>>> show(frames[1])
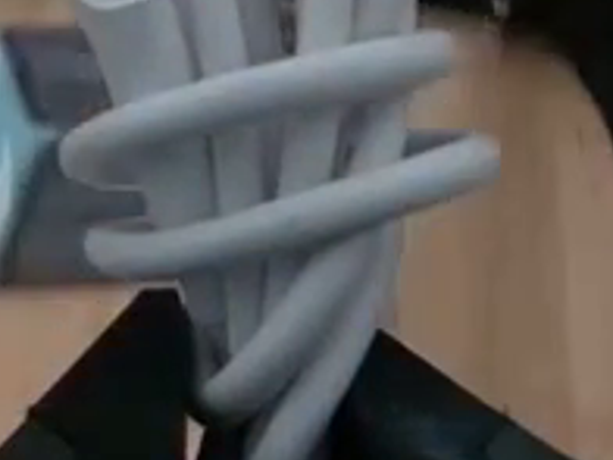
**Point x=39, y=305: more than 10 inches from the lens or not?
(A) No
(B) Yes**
(B) Yes

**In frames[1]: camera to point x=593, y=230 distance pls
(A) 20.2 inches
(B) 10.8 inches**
(A) 20.2 inches

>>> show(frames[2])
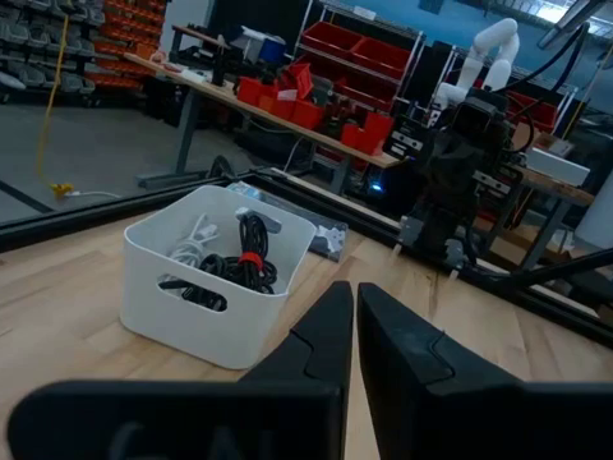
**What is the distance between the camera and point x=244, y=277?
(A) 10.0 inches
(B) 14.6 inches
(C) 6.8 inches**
(B) 14.6 inches

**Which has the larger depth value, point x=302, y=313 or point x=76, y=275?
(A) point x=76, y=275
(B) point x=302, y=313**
(B) point x=302, y=313

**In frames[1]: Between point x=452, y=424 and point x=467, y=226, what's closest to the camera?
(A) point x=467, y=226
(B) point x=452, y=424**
(B) point x=452, y=424

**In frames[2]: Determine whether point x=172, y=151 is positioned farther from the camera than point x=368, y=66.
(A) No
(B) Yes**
(A) No

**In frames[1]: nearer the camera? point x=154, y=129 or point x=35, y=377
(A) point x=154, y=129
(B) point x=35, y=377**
(A) point x=154, y=129

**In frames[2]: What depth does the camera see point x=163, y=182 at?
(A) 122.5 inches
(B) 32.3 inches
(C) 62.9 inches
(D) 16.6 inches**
(A) 122.5 inches

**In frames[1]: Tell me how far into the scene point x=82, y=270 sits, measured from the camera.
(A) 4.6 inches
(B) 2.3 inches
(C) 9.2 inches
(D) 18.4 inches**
(D) 18.4 inches

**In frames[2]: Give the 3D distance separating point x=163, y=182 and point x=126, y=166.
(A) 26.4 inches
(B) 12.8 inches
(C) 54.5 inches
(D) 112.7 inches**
(B) 12.8 inches

